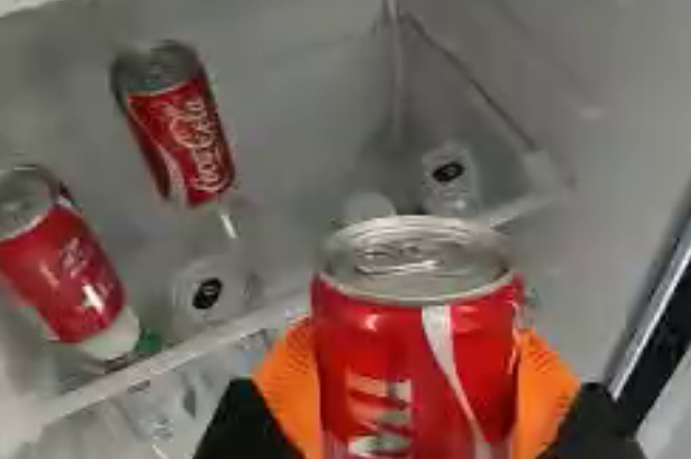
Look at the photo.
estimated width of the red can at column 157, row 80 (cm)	5.4
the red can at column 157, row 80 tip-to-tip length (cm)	11.0
